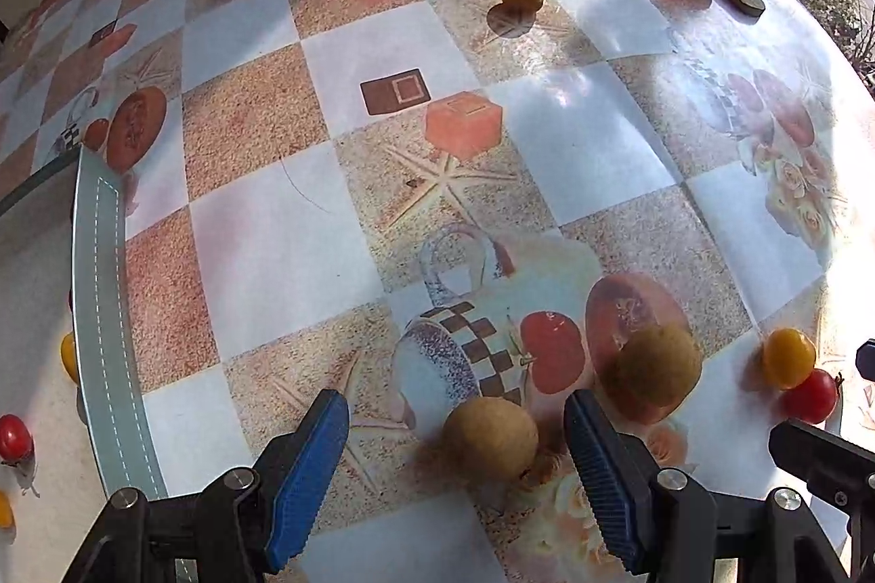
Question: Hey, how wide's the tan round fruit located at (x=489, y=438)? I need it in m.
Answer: About 0.023 metres across.

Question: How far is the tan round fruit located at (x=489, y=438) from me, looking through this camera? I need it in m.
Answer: The depth is 0.104 metres.

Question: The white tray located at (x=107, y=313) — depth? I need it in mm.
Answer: Roughly 113 millimetres.

